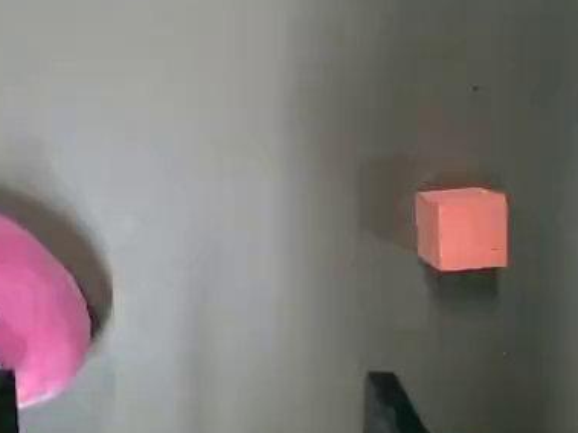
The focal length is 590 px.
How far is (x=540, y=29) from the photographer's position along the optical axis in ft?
1.844

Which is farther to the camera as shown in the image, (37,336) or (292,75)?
(292,75)

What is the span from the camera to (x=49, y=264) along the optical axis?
511mm

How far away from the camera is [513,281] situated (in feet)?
1.984

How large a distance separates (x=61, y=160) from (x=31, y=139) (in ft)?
0.114

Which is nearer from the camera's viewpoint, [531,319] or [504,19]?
[504,19]

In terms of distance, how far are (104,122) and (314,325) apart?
0.283 meters

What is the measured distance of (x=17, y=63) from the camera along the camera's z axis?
0.519 m

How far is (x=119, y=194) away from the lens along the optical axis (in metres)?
0.551

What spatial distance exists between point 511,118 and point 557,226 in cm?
11.5

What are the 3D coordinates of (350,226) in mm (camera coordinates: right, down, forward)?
(57, 9, 579)

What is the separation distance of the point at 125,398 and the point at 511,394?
388mm

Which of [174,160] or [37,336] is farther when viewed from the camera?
[174,160]

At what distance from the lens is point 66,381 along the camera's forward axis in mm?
518

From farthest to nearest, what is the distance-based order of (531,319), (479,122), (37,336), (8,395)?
(531,319) > (479,122) > (37,336) > (8,395)

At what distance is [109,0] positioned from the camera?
518 mm

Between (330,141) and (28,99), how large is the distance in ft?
0.938

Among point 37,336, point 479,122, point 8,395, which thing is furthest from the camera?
point 479,122

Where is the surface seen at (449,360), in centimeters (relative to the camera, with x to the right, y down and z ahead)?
(15.7, 14.3, 61.4)

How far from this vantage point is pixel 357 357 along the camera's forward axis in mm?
604

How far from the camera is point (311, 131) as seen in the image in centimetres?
55.9

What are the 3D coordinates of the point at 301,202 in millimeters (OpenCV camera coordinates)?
(10, -14, 570)

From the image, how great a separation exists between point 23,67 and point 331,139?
295 millimetres
